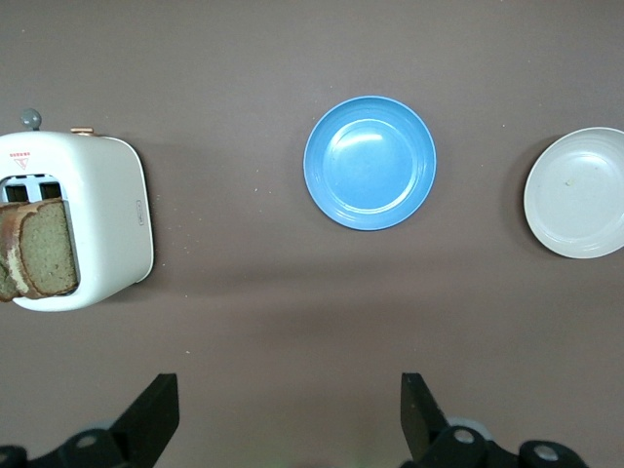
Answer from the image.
Query: If something struck the toaster on its left as seen in the photo, would the toaster move toward the edge or the middle of the frame?
Result: the middle
Query: When the toaster is dragged toward the photo's centre, which side of it leads, left or right?
Result: right
